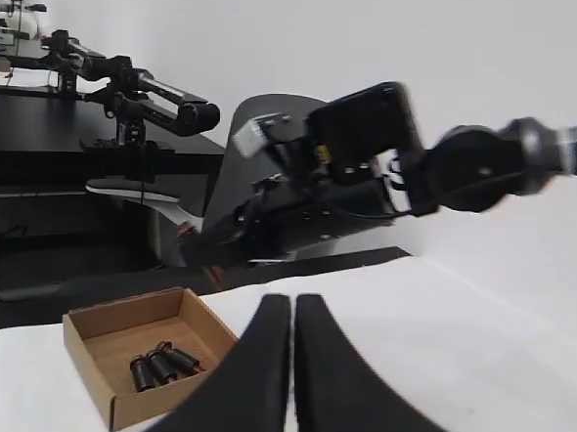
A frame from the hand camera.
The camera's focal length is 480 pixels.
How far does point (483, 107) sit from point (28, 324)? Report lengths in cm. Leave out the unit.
79.5
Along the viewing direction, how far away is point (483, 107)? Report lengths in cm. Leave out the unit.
87.5
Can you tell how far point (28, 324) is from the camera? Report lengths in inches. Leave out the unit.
23.2
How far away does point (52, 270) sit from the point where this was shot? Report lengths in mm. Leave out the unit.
2060
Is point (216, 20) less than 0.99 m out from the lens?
No.
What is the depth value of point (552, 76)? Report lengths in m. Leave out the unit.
0.784
